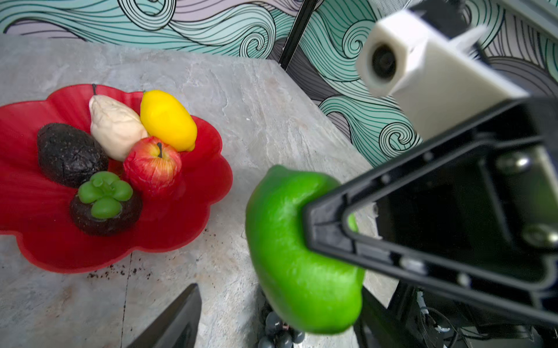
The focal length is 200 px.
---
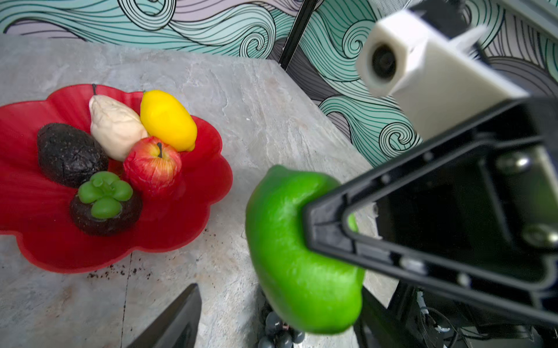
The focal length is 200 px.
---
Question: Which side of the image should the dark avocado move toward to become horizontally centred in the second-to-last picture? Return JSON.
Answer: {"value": "right"}

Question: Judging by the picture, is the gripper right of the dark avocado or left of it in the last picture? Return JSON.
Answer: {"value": "right"}

